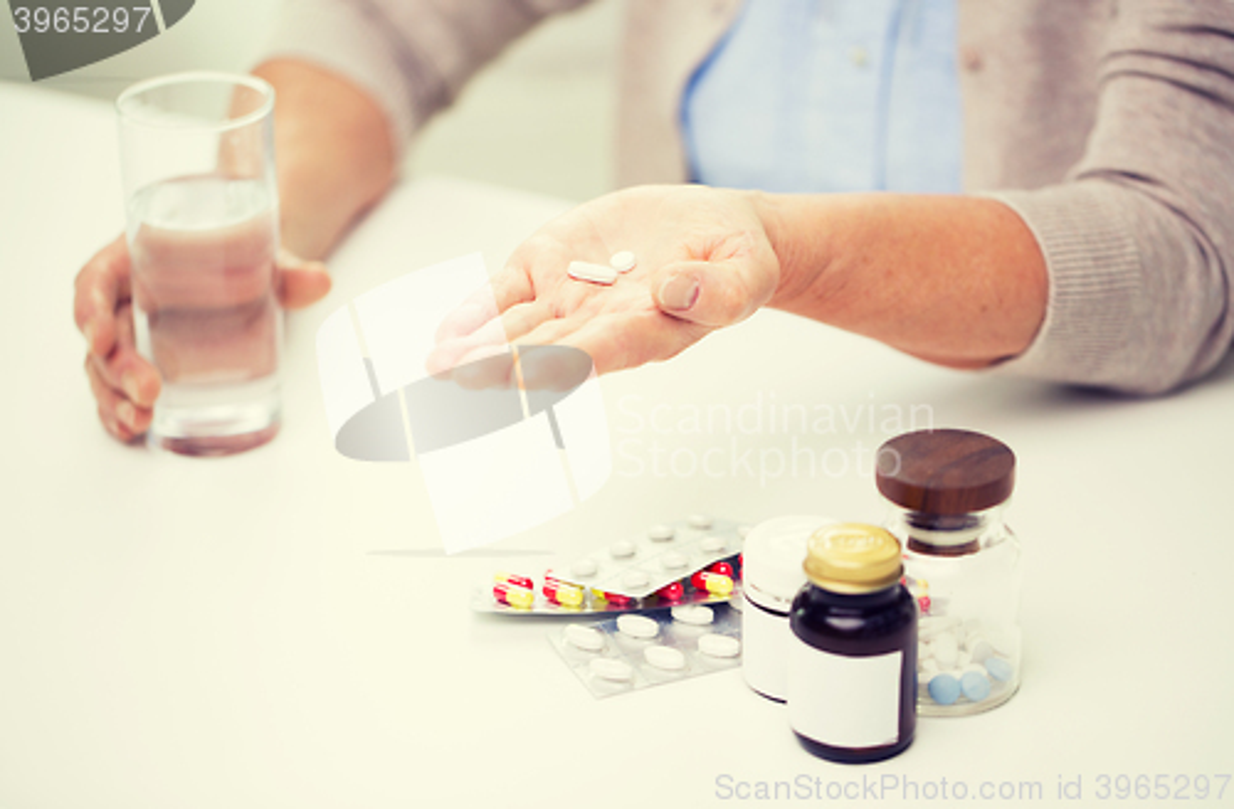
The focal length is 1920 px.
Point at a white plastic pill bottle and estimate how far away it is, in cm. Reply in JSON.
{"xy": [773, 598], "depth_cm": 60.9}
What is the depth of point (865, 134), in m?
1.011
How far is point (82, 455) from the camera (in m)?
0.800
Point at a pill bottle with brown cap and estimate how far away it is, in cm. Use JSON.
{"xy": [958, 563], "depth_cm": 62.0}
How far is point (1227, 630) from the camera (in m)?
0.664
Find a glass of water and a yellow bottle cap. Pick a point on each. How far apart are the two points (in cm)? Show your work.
Glass of water: at (206, 255), depth ≈ 76.9 cm
Yellow bottle cap: at (852, 558), depth ≈ 57.2 cm
Offset across the image ≈ 25.8 cm
Depth offset = 76.9 - 57.2 = 19.7 cm
Distance = √(offset across the image² + depth offset²) = √(25.8² + 19.7²) = 32.5 cm
